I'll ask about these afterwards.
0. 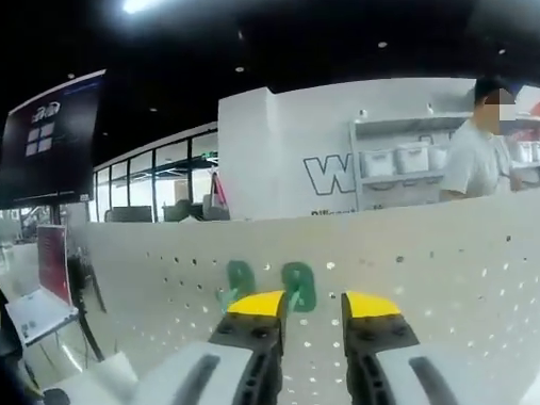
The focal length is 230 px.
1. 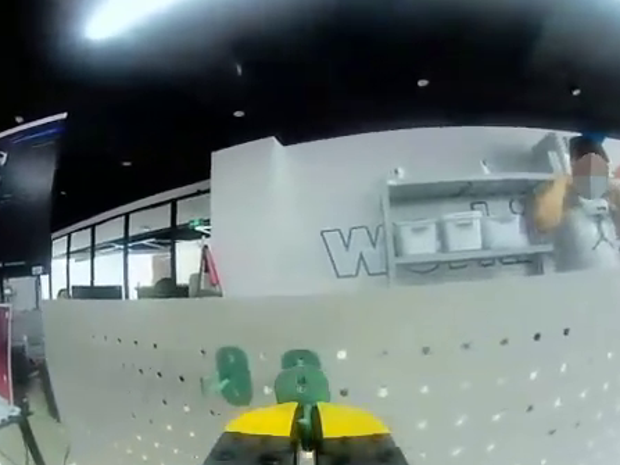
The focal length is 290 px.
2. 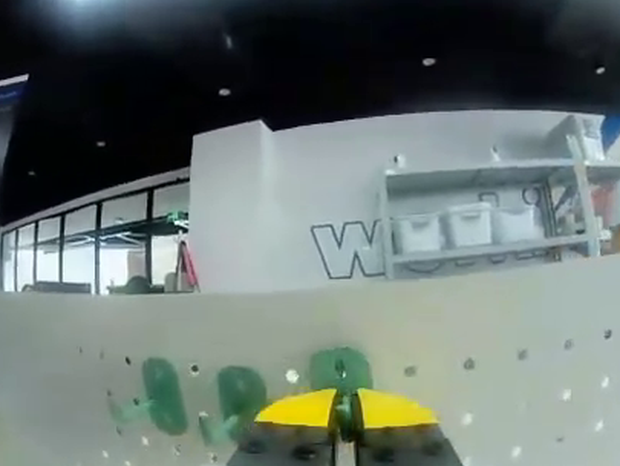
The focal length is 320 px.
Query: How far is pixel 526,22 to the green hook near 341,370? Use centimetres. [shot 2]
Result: Best guess: 259cm.
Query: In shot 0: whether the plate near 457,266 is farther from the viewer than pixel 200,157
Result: nope
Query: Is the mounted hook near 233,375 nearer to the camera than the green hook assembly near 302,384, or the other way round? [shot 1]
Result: Closer: the green hook assembly
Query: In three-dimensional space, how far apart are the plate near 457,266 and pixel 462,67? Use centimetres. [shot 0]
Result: The distance is about 320cm.
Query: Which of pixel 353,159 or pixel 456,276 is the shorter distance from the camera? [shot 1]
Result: Pixel 456,276 is in front.
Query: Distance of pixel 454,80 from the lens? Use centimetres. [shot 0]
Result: 186cm.
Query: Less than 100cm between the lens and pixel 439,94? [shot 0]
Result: nope
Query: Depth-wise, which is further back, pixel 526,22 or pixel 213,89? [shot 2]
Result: Pixel 213,89 is farther.
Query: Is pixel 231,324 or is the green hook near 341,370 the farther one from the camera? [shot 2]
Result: The more distant is pixel 231,324.
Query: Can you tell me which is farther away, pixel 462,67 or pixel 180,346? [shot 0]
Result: Pixel 462,67 is further away.
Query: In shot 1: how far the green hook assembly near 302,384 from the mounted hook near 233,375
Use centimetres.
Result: ~9cm
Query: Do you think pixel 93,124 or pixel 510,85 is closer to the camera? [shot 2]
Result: That would be pixel 510,85.
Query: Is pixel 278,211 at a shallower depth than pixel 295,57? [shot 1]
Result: nope
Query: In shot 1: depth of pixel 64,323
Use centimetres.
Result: That's 25cm.
